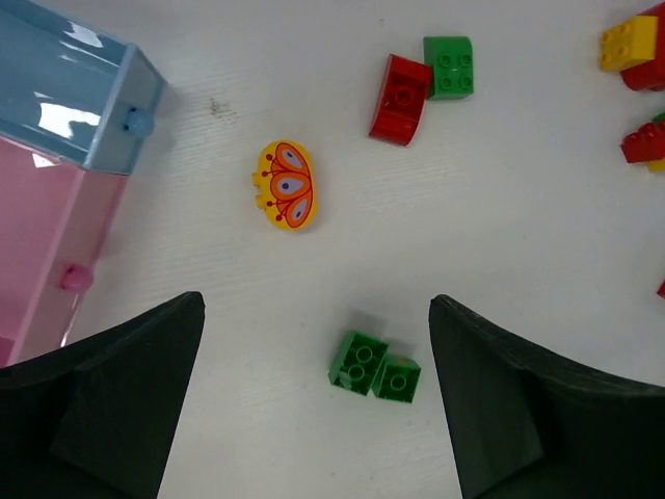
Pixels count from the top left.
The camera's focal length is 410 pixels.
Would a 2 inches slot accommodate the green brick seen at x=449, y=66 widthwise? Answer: Yes.
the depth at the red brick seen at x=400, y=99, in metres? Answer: 0.301 metres.
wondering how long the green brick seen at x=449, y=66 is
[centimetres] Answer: 4.6 centimetres.
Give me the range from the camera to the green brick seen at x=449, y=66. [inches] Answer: 11.9 inches.
